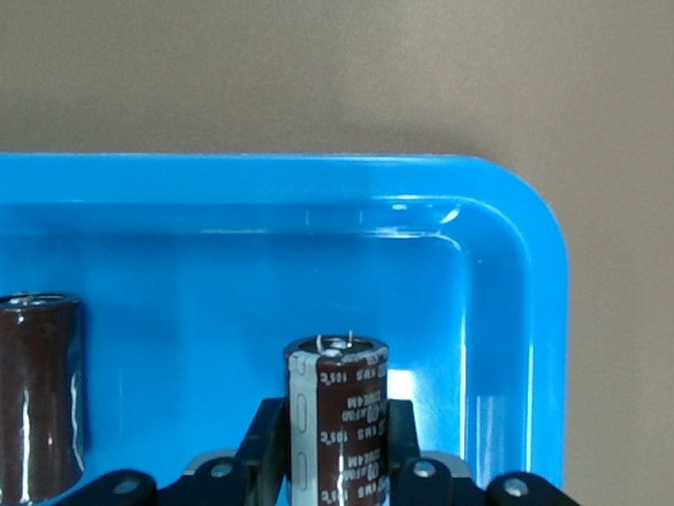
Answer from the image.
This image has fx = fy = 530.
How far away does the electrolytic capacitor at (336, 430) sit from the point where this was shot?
13.7cm
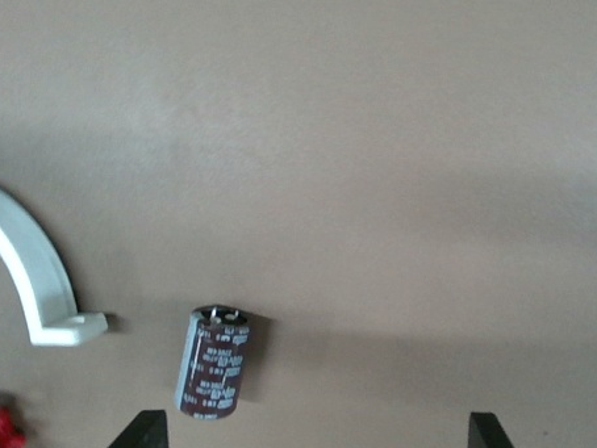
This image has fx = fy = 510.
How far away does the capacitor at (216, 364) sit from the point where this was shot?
23.1cm
